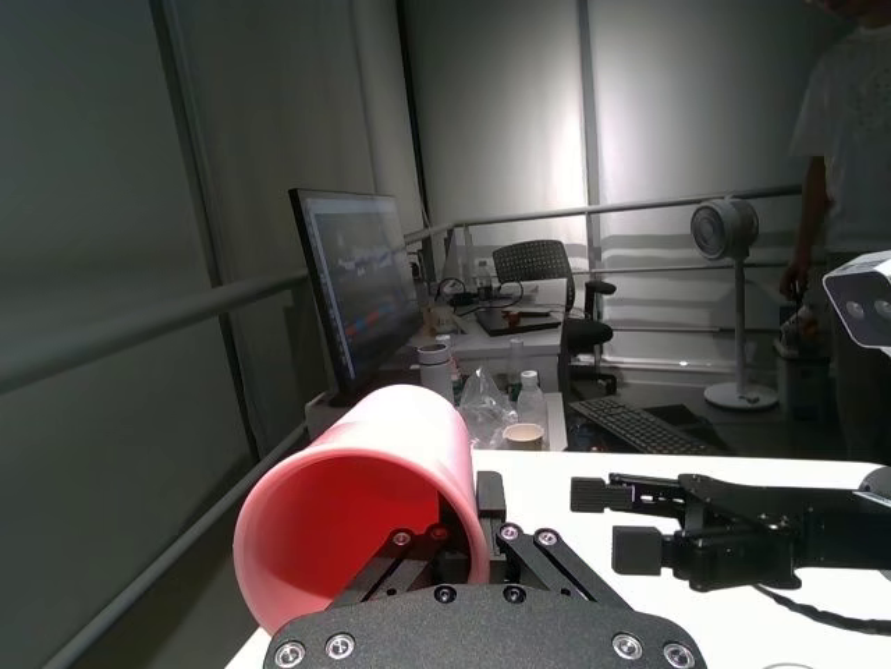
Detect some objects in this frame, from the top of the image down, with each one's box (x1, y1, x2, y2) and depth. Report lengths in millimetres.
black computer monitor: [290, 190, 422, 394]; 1113 mm
white standing fan: [691, 198, 777, 411]; 2370 mm
black office chair: [493, 240, 617, 399]; 2848 mm
clear plastic bag: [780, 304, 827, 355]; 2324 mm
black laptop: [476, 308, 561, 337]; 1692 mm
clear plastic bottle: [436, 334, 464, 406]; 1163 mm
clear plastic bottle: [507, 337, 525, 403]; 1373 mm
trash bin: [774, 340, 834, 422]; 2323 mm
white tumbler: [418, 343, 454, 404]; 1088 mm
clear plastic bag: [458, 367, 518, 449]; 1089 mm
clear plastic bottle: [517, 371, 549, 445]; 1021 mm
black keyboard: [569, 397, 727, 456]; 1157 mm
paper cup: [503, 424, 544, 452]; 977 mm

